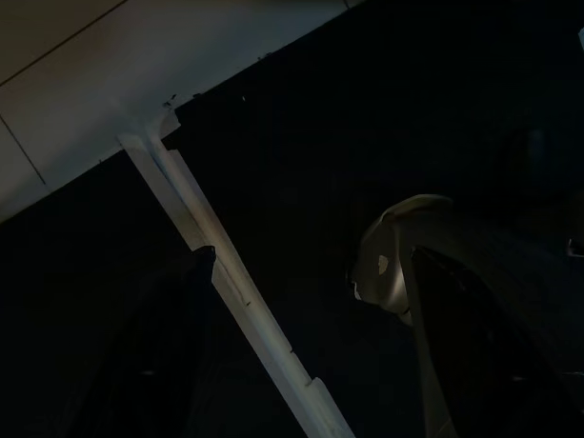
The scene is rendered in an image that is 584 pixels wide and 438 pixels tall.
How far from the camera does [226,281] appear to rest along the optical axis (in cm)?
62.2

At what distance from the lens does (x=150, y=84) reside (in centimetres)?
57.1

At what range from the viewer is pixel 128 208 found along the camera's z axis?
0.600 metres

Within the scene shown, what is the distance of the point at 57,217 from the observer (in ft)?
1.990

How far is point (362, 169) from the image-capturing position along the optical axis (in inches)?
23.35

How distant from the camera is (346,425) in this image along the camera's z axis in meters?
0.650

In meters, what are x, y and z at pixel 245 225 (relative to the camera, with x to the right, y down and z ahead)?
(-0.073, 0.010, 0.607)

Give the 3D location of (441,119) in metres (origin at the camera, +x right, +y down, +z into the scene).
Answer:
(0.223, -0.148, 0.577)

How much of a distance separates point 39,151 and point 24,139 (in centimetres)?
2.9

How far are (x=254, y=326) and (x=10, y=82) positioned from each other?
0.526m

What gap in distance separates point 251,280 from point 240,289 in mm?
25

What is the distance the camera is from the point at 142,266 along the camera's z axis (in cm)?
61.6

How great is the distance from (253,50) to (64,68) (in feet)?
0.925

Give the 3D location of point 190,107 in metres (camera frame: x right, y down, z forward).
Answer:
(-0.152, -0.167, 0.577)

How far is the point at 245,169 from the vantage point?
1.951 ft

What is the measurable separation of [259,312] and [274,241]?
0.120 m

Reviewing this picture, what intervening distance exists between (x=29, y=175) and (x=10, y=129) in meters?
0.074

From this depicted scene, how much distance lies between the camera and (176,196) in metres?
0.596
